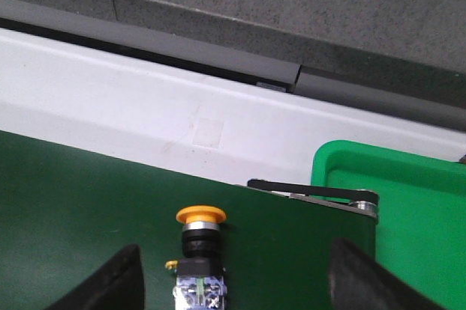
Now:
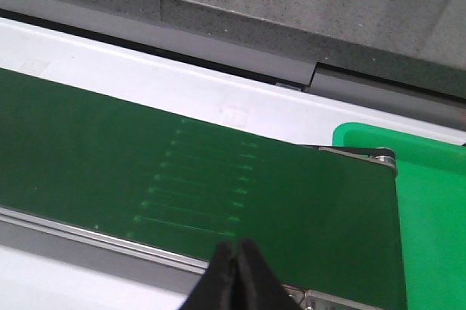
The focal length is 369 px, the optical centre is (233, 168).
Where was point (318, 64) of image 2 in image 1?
[302, 66]
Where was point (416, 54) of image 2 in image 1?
[417, 56]
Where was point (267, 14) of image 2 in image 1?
[239, 11]
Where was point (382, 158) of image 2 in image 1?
[363, 204]
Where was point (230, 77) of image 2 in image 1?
[205, 78]
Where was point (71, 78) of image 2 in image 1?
[23, 94]
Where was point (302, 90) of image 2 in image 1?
[287, 90]
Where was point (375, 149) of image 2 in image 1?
[357, 191]
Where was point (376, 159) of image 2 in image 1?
[355, 205]
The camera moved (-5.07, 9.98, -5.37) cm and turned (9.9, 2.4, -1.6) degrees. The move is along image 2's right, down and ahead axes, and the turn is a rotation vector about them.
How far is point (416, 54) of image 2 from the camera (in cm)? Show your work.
Match in image 1: (417, 56)
Lens distortion: small
Without the rotation = (417, 56) rotated by (-9.9, -2.4, 1.6) degrees = (394, 129)
Shift in y = 129 - 54 = 75 px
Pixels from centre = 129 - 168 = -39 px
Depth = (focal length * move down - pixels from centre * move ahead) / shift = (369 * 9.98 - (-39) * (-5.37)) / 75 = (3682.62 - 209.43) / 75 = 3473.19 / 75 = 46.3 cm
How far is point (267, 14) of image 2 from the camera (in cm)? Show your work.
Match in image 1: (239, 11)
Lens distortion: small
Without the rotation = (239, 11) rotated by (-9.9, -2.4, 1.6) degrees = (227, 82)
Shift in y = 82 - 14 = 68 px
Pixels from centre = 82 - 168 = -86 px
Depth = (focal length * move down - pixels from centre * move ahead) / shift = (369 * 9.98 - (-86) * (-5.37)) / 68 = (3682.62 - 461.82) / 68 = 3220.8 / 68 = 47.4 cm
